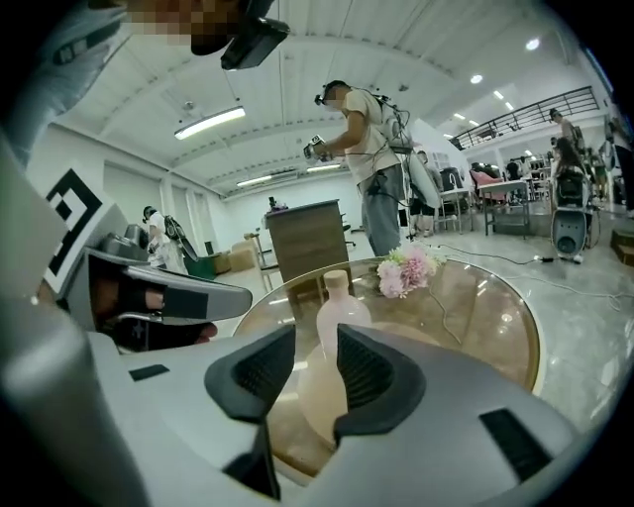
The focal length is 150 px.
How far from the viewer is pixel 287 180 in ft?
15.629

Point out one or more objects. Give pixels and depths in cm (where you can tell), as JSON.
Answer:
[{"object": "person", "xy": [370, 167], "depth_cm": 84.3}, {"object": "small container", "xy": [338, 310]}, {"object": "round glass desk", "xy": [485, 318]}]

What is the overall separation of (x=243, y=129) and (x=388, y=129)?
9.809ft

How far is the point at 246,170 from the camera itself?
405.9cm

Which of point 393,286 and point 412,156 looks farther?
point 412,156

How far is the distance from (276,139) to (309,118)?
3.106ft

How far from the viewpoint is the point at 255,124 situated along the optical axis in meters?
2.302

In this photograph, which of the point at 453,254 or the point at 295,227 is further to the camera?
the point at 453,254

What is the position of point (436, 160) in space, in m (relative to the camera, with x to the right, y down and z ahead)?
(3.570, -2.655, 3.360)

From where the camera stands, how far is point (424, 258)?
0.263m

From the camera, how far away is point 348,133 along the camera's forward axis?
29.86 inches

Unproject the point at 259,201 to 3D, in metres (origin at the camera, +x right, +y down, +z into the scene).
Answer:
(-1.998, -1.672, 4.861)

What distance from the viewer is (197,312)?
9.1cm

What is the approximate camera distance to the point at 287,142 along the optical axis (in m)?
3.266

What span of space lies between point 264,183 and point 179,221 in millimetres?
2871

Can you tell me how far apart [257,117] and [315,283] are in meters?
3.213

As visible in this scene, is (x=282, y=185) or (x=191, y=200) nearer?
(x=191, y=200)

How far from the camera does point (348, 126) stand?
0.751 metres
